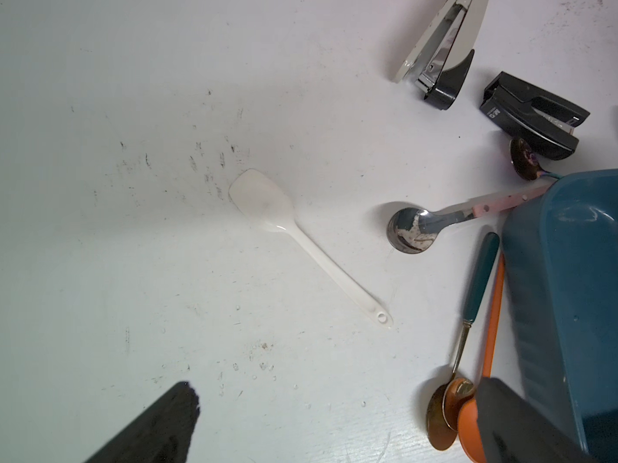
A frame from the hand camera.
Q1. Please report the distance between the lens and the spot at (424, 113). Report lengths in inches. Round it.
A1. approx. 11 inches

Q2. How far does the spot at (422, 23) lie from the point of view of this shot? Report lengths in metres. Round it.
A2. approx. 0.31 metres

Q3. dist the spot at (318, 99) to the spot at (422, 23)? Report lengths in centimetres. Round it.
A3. approx. 15 centimetres

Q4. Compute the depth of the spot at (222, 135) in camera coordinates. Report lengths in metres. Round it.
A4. approx. 0.28 metres

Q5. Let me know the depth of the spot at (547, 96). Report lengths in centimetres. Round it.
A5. approx. 26 centimetres

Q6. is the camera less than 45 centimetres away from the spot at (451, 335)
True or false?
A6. true

